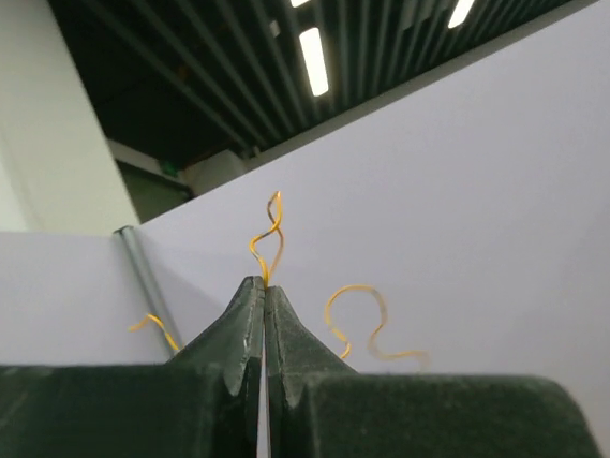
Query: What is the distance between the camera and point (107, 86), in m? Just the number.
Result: 2.872
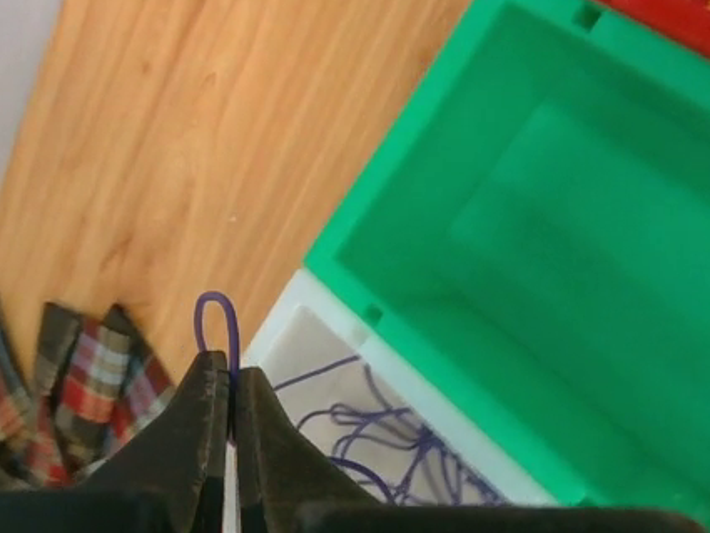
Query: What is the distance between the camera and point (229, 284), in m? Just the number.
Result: 0.383
